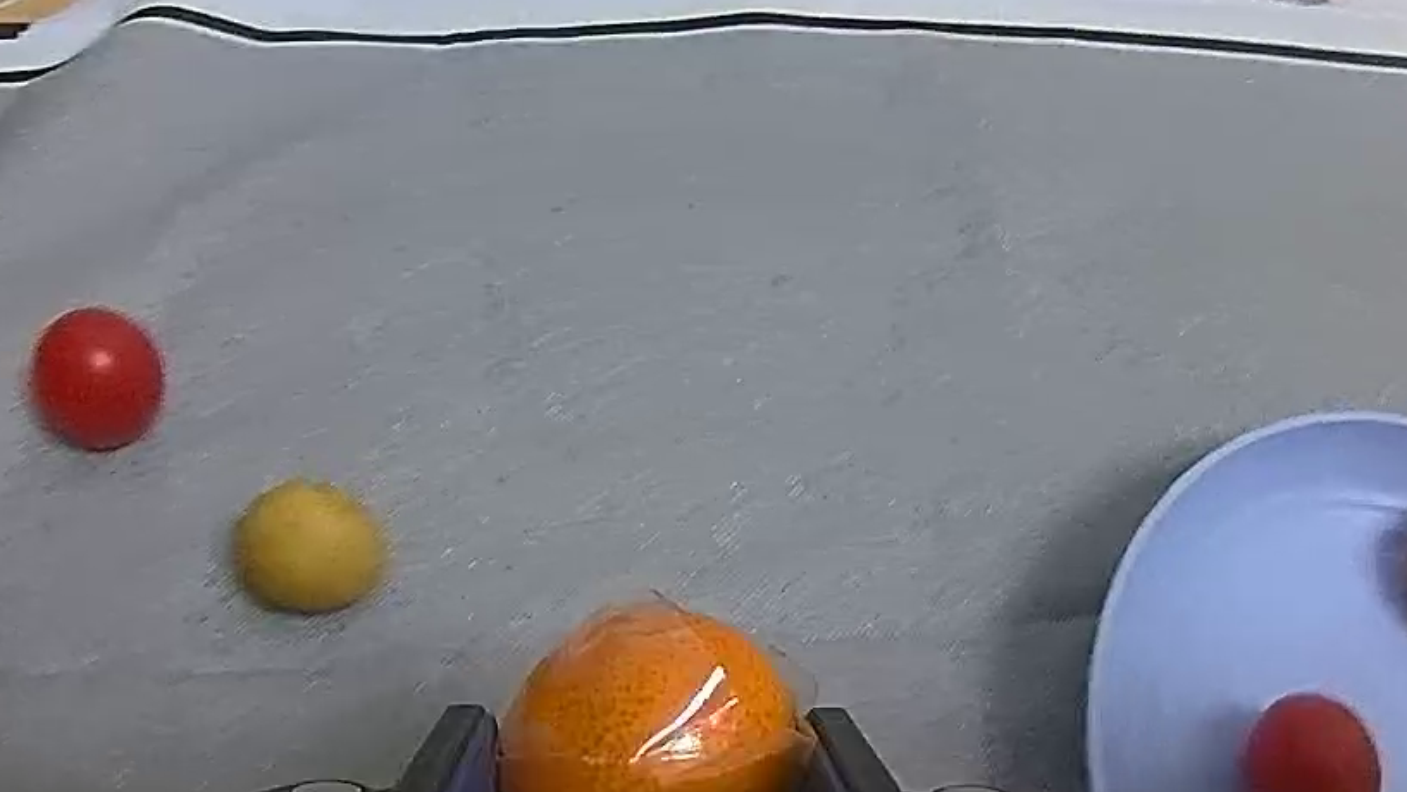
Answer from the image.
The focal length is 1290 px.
relative to the orange fruit located at column 655, row 741, is the red fruit located at column 1306, row 749 left or right in the picture?

right

Which is it in the photo: is the red fruit located at column 1306, row 749 to the left or to the right of the yellow fruit located at column 310, row 548?

right

Image-space vertical direction needed to move the yellow fruit located at column 310, row 548 onto the orange fruit located at column 655, row 741: up or down?

down

The red fruit located at column 1306, row 749 won't move. To reach it, does the yellow fruit located at column 310, row 548 go up or down in the image?

down

Which is it for the yellow fruit located at column 310, row 548 to reach the orange fruit located at column 655, row 741: farther from the camera, or closer to it?

closer

Would a finger opening of 53 millimetres be wide enough for the yellow fruit located at column 310, row 548? (yes/no)

yes

If the red fruit located at column 1306, row 749 were pushed to the orange fruit located at column 655, row 741, would it move closer to the viewer or farther from the viewer?

closer

